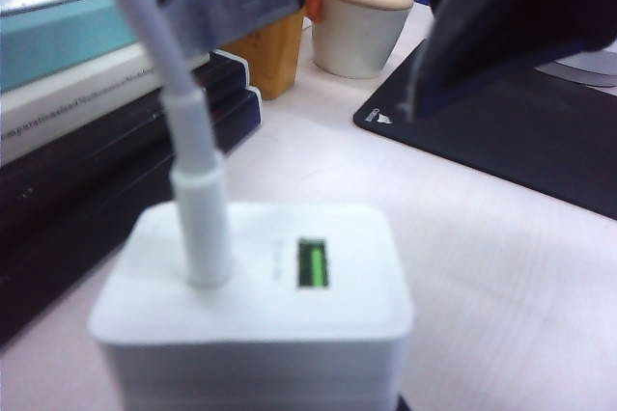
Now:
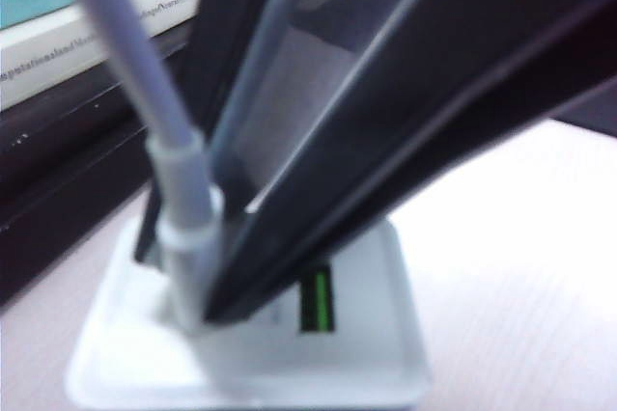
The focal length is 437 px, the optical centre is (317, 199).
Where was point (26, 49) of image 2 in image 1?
[34, 108]
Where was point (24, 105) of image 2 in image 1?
[28, 159]
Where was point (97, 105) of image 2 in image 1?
[97, 158]
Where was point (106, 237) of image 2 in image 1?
[98, 286]
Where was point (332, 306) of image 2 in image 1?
moved
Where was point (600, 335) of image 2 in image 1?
[554, 386]
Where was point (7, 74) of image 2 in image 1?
[15, 131]
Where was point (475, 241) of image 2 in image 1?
[443, 295]
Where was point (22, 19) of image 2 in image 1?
[31, 79]
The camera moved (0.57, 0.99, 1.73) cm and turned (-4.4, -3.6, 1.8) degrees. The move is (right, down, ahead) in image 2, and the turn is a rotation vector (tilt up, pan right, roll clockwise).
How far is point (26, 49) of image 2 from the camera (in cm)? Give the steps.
In image 1: (34, 108)
Lens distortion: small
With the camera's turn undone = (34, 108) rotated by (4.4, 3.6, -1.8) degrees = (64, 85)
Parallax in x = 64 - 26 = 38 px
Pixels from centre = 64 - 317 = -253 px
Depth = (focal length · move right - pixels from centre · move ahead) / parallax = (437 · 0.57 - (-253) · 1.73) / 38 = (249.09 - (-437.69)) / 38 = 686.78 / 38 = 18.1 cm
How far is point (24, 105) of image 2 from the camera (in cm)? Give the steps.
In image 1: (28, 159)
Lens distortion: small
With the camera's turn undone = (28, 159) rotated by (4.4, 3.6, -1.8) degrees = (62, 136)
Parallax in x = 62 - 24 = 38 px
Pixels from centre = 62 - 317 = -255 px
Depth = (focal length · move right - pixels from centre · move ahead) / parallax = (437 · 0.57 - (-255) · 1.73) / 38 = (249.09 - (-441.15)) / 38 = 690.24 / 38 = 18.2 cm
